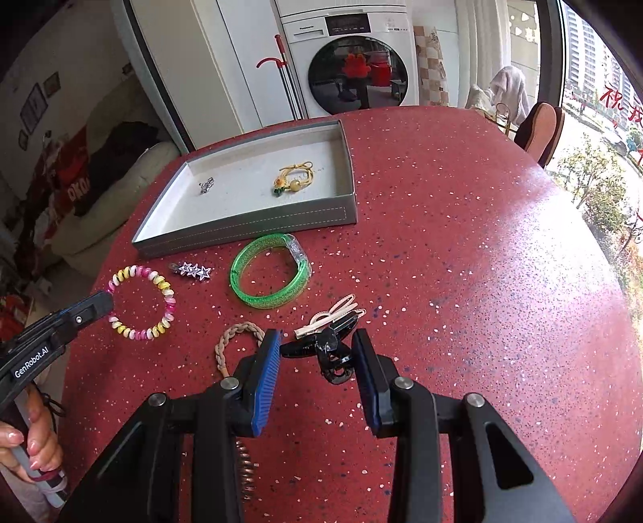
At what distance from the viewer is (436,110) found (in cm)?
38.1

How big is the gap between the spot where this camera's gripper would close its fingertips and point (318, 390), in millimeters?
51

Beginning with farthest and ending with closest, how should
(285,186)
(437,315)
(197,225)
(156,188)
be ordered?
(156,188), (285,186), (197,225), (437,315)

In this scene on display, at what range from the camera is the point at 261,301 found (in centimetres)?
19.5

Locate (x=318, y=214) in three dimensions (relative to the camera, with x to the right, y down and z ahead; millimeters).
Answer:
(3, -56, 227)

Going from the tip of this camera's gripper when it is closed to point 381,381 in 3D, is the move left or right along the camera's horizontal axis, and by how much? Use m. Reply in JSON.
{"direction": "right", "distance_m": 0.021}

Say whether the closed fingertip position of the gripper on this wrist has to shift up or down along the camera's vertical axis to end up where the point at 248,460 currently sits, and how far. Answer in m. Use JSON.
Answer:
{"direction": "down", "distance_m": 0.091}

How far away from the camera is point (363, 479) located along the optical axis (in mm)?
114

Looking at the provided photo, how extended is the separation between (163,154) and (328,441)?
3.979 feet

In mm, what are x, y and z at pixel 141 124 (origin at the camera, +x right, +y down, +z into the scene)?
(-963, -831, 925)

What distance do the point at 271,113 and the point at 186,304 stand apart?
1259 mm

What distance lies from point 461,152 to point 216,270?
1.191ft

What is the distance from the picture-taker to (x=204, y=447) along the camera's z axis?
4.5cm

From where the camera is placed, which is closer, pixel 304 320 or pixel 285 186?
pixel 304 320

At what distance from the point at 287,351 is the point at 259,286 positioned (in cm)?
10.7

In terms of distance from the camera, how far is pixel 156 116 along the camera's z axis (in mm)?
961

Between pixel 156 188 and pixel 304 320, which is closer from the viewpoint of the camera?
pixel 304 320

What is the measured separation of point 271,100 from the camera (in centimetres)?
104.4

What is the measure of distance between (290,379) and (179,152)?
4.129ft

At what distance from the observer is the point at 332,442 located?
0.134m

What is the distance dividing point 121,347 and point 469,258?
37.7cm

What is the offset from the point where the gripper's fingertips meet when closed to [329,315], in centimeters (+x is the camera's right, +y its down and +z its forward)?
(1.0, -0.5, 5.8)

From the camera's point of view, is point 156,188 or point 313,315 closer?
point 313,315

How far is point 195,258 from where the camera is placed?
0.860ft

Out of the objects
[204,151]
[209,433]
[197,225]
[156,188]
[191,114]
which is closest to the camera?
[209,433]

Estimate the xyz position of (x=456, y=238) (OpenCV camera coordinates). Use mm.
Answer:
(132, -34, 203)

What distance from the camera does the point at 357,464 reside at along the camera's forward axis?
122mm
